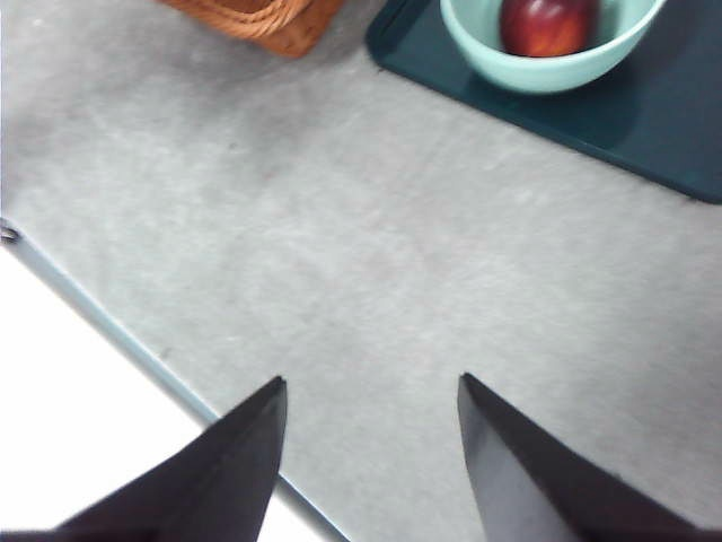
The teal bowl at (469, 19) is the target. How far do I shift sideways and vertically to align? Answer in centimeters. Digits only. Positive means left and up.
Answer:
[-5.9, 10.1]
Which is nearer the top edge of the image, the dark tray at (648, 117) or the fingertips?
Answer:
the dark tray at (648, 117)
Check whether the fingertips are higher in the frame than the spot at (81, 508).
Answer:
yes
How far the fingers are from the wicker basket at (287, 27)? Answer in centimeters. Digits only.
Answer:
30.3
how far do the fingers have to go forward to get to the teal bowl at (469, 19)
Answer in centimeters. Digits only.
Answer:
23.4
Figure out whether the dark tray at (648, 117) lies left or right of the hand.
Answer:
right
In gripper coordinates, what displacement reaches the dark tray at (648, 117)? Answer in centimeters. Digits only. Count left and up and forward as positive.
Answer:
[-15.9, 4.7, 20.1]
